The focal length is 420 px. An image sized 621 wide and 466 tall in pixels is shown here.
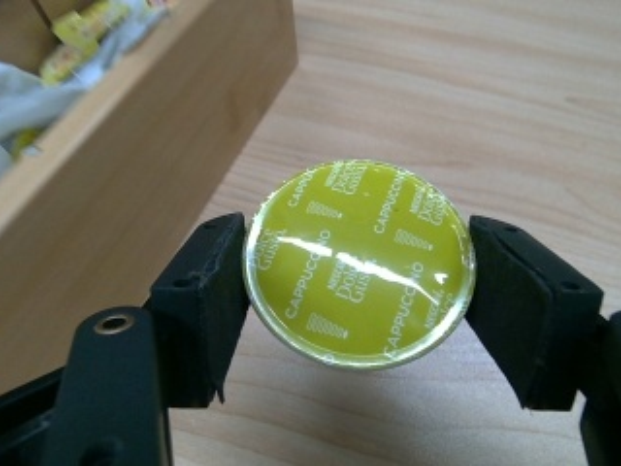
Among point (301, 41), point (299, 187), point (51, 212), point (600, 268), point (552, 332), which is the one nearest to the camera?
point (552, 332)

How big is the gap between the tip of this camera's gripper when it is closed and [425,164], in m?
0.108

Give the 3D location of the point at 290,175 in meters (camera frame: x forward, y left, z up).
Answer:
(0.204, 0.010, 0.028)

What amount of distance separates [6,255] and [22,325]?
2.4 cm

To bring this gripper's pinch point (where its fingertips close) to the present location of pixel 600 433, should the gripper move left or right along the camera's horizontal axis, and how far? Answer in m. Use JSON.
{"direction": "right", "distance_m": 0.033}

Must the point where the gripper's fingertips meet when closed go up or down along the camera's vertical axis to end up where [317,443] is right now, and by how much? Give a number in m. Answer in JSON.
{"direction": "down", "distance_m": 0.065}

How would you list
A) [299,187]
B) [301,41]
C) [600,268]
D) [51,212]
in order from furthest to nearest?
[301,41] → [600,268] → [51,212] → [299,187]

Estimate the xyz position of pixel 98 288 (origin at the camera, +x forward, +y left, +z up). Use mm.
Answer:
(147, 73, -19)

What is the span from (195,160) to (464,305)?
5.24 inches

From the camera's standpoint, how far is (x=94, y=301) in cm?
14.7

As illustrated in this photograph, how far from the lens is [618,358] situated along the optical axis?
0.198ft

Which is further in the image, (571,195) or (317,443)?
(571,195)

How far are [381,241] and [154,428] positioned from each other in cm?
5.1

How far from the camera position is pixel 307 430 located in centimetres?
14.5

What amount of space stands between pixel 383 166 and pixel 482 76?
0.581 ft

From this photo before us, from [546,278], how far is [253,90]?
17.1 centimetres

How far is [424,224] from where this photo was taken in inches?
3.33

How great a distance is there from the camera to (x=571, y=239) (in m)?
0.176

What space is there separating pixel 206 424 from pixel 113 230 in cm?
7.5

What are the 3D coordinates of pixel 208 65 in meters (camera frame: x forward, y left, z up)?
(0.166, 0.040, 0.066)

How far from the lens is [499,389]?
14.7cm

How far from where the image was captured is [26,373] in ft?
0.423

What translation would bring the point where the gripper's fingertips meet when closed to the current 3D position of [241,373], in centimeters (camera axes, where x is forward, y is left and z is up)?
(4.5, 3.7, -4.6)

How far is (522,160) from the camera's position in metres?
0.200

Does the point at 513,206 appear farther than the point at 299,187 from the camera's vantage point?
Yes

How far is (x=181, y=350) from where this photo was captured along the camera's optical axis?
0.230ft

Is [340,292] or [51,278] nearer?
[340,292]
